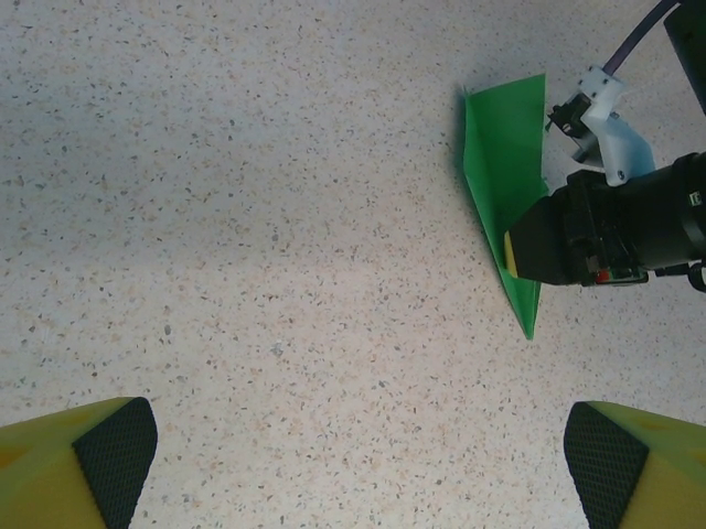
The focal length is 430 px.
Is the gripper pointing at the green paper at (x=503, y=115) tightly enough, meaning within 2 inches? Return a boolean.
False
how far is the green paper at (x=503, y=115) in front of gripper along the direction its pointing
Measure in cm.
About 29.3 centimetres
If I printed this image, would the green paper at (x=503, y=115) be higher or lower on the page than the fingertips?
Higher
